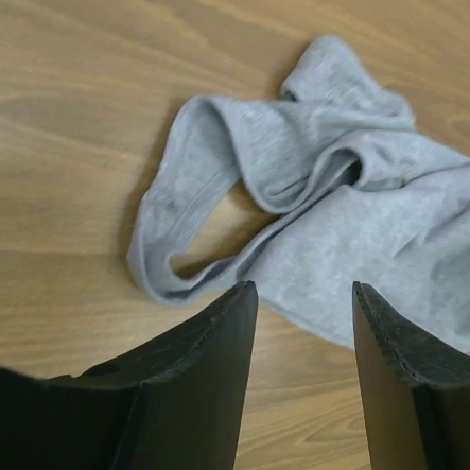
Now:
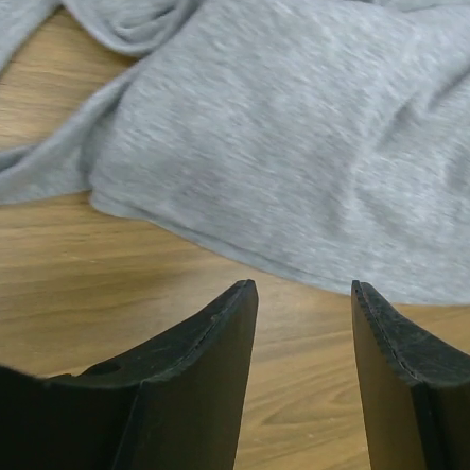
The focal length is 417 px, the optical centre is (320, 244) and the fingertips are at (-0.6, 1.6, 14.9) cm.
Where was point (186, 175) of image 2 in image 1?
[292, 280]
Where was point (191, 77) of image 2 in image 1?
[314, 233]
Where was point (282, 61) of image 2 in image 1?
[360, 224]
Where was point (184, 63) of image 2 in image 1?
[312, 226]
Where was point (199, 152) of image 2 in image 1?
[304, 268]
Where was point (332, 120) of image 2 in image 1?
[377, 251]
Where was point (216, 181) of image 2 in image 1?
[308, 284]
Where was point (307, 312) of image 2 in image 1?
[338, 363]
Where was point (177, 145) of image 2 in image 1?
[294, 265]
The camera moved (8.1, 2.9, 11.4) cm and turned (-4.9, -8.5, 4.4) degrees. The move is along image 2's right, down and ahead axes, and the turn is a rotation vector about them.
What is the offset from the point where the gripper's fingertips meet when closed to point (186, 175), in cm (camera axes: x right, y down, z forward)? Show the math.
Match in image 1: (292, 280)
Lens distortion: small
Corrected for the turn = (292, 280) rotated by (4.9, 8.5, -4.4) degrees = (355, 244)
Disparity in x = 355 - 186 = 169 px
Pixels from centre = 355 - 320 = 35 px
Depth = (focal length · move right - pixels from centre · move ahead) / disparity = (417 · 8.1 - 35 · 11.4) / 169 = (3377.7 - 399) / 169 = 2978.7 / 169 = 17.6 cm
Right of the camera = (x - centre x) · depth / focal length = (186 - 320) · 17.6 / 417 = -5.7 cm
Down from the camera = (y - centre y) · depth / focal length = (175 - 244) · 17.6 / 417 = -2.9 cm
Offset = (right, down, depth) - fingertips = (-5.7, -2.9, 17.6) - (-0.6, 1.6, 14.9) = (-5.1, -4.5, 2.7) cm
If I closed now, would that point be between the fingertips? no
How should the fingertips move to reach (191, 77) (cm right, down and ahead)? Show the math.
Match in image 1: (314, 233)
Lens distortion: small
Corrected for the turn = (314, 233) rotated by (4.9, 8.5, -4.4) degrees = (374, 195)
Disparity in x = 374 - 191 = 183 px
Pixels from centre = 374 - 320 = 54 px
Depth = (focal length · move right - pixels from centre · move ahead) / disparity = (417 · 8.1 - 54 · 11.4) / 183 = (3377.7 - 615.6) / 183 = 2762.1 / 183 = 15.1 cm
Right of the camera = (x - centre x) · depth / focal length = (191 - 320) · 15.1 / 417 = -4.7 cm
Down from the camera = (y - centre y) · depth / focal length = (77 - 244) · 15.1 / 417 = -6.0 cm
Offset = (right, down, depth) - fingertips = (-4.7, -6.0, 15.1) - (-0.6, 1.6, 14.9) = (-4.1, -7.6, 0.2) cm
If I closed now, would that point be between the fingertips? no
